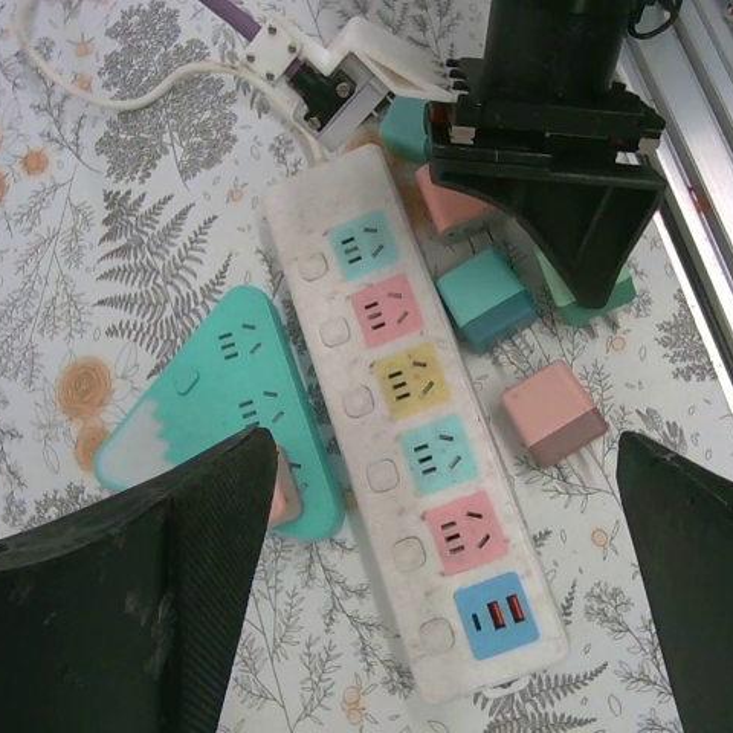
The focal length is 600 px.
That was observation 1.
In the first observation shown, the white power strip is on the right.
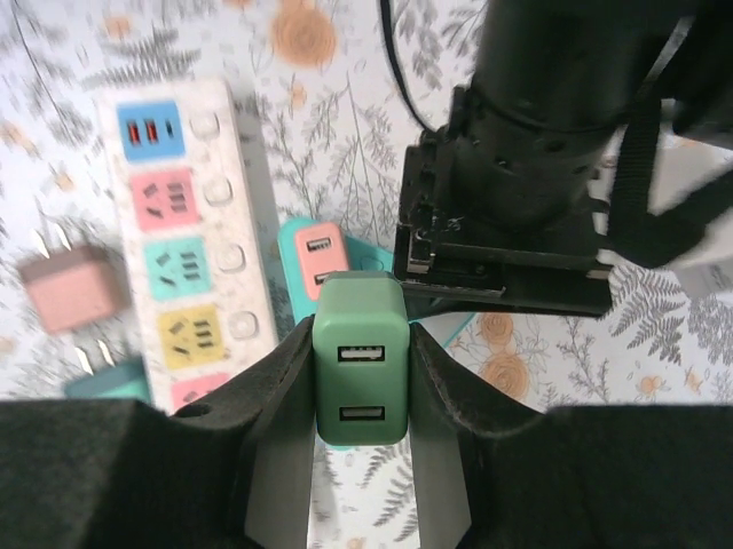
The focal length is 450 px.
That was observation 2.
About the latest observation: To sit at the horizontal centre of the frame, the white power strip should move right.
